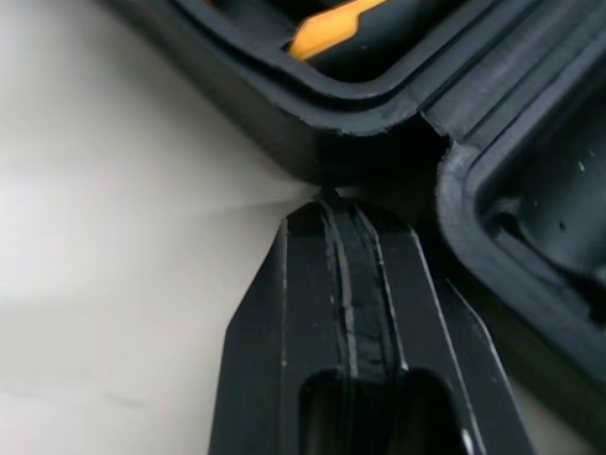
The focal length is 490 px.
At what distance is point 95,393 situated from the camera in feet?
0.30

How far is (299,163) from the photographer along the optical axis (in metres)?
0.09

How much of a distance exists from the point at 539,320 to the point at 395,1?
64mm

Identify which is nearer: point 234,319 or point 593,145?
point 234,319

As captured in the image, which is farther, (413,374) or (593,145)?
(593,145)

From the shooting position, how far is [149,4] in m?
0.09

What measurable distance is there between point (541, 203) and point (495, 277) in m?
0.03

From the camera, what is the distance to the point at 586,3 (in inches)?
3.69

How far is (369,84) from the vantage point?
7.6 centimetres

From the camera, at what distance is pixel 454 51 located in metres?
0.08

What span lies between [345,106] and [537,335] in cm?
4.3

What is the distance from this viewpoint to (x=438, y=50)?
80 millimetres

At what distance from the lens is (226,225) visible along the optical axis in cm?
10.4

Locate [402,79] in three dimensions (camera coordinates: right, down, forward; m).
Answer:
(0.016, -0.024, 0.076)

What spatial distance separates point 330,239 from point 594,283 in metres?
0.04

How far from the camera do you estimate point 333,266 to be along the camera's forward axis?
2.67 inches

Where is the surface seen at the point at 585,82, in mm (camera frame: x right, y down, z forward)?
(54, -28, 90)

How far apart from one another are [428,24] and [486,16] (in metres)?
0.01

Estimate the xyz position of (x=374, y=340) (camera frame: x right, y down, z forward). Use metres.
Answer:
(0.009, 0.014, 0.059)

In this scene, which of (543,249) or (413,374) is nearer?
(413,374)
